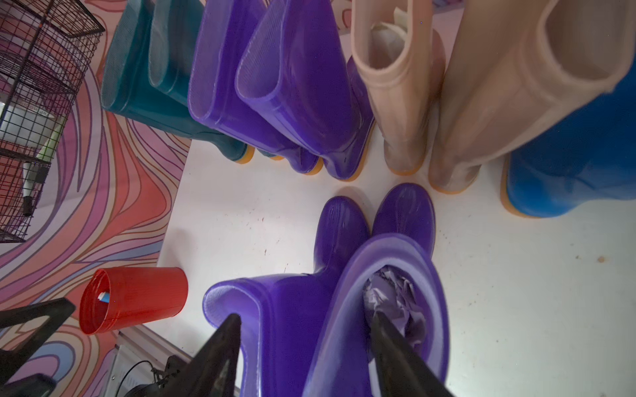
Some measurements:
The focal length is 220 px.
wrist-cam fingertip alignment to the purple rain boot at pixel (296, 83):
Left 0 inches, up 3 inches.
range to the beige boot at pixel (542, 54) from gripper tips:
6 inches.
the purple rain boot at pixel (296, 83) forward offset from the fingertips along the gripper's axis:
6 inches.
